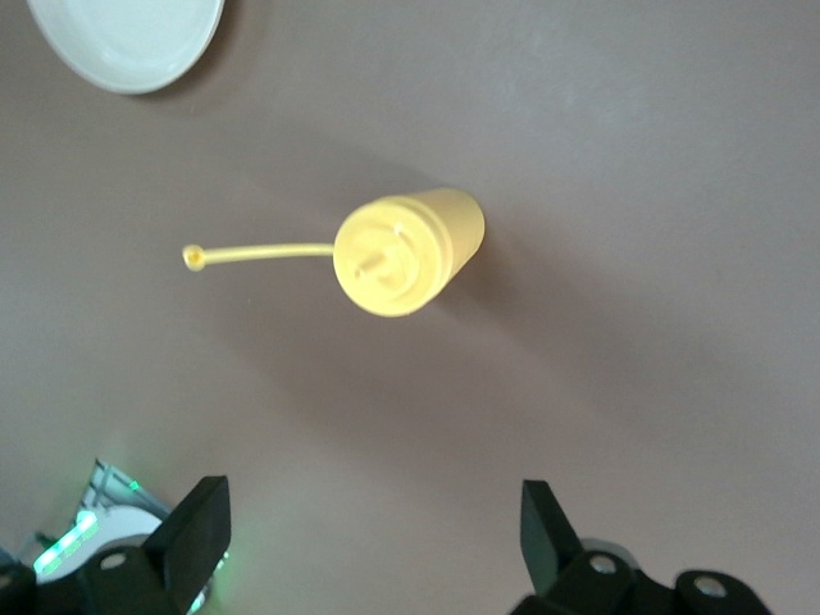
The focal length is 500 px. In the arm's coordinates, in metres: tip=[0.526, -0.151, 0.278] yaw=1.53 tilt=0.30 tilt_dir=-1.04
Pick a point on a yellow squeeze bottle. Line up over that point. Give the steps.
Yellow squeeze bottle: pixel (400, 246)
Going straight down, the gripper lands at: (479, 292)
Error right in the picture ~ -0.022 m
Error up in the picture ~ 0.064 m
Picture right, in the arm's axes = (cos(yaw), sin(yaw)) = (cos(1.53), sin(1.53)) = (0.041, 0.999)
Picture up, in the arm's axes = (-sin(yaw), cos(yaw)) = (-0.999, 0.041)
Move = error right * picture right + error up * picture up = -0.022 * (0.041, 0.999) + 0.064 * (-0.999, 0.041) = (-0.065, -0.019) m
Target = tip + move = (0.526, -0.151) + (-0.065, -0.019) = (0.461, -0.170) m
Length of the move = sqrt((-0.065)**2 + (-0.019)**2) = 0.068 m
Lined up to begin with (within 0.02 m)? 0.068 >= 0.02, so no
